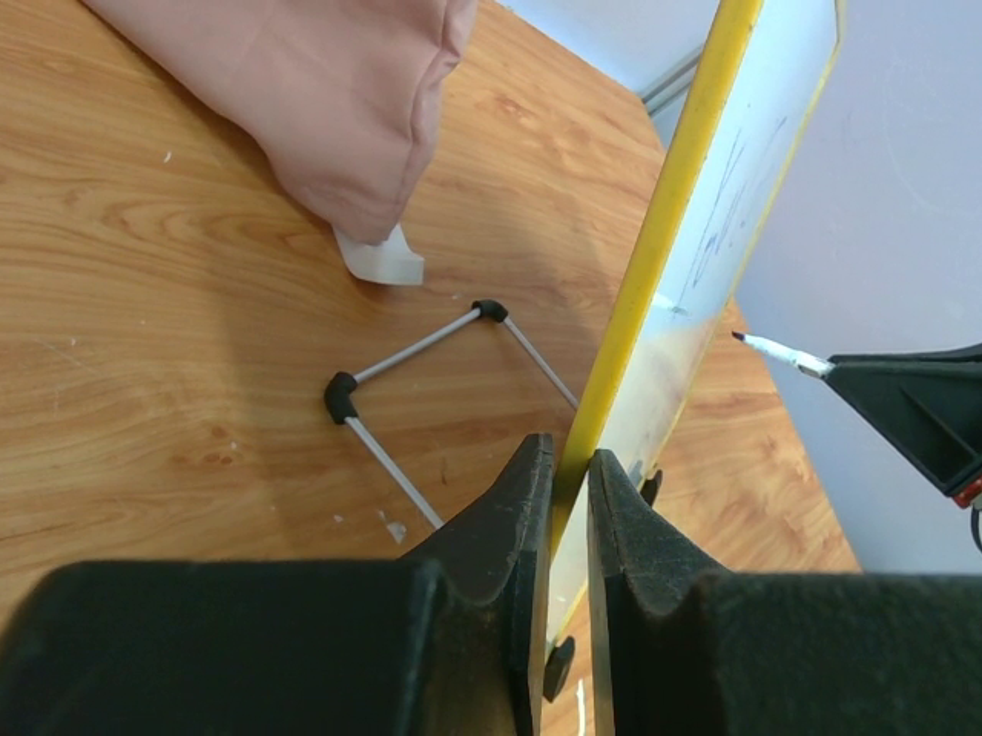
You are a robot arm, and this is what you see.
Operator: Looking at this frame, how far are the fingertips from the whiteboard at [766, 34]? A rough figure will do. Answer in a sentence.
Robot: The gap from the gripper tips to the whiteboard is around 4 inches.
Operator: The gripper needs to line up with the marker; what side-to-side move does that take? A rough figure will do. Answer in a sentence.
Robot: The side offset from the fingertips to the marker works out to 5 inches right.
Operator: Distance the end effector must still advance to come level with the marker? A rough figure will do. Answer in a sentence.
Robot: Measured along the approach axis, the fingertips are short of the marker by 6 inches.
